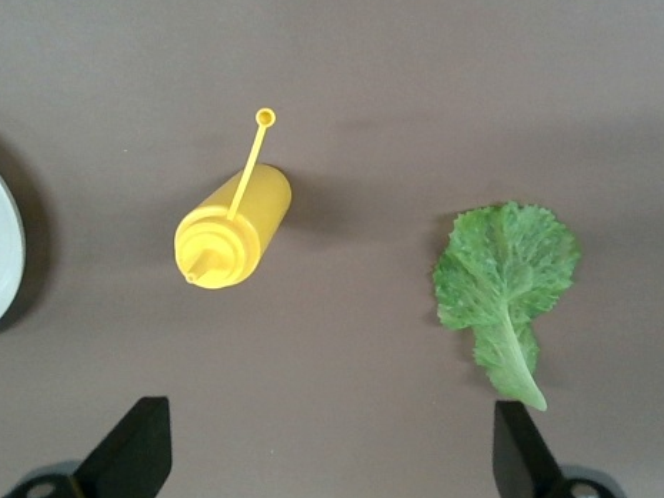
Between the green lettuce leaf at column 506, row 281 and the yellow squeeze bottle at column 230, row 231, my fingertips are closest to the yellow squeeze bottle.
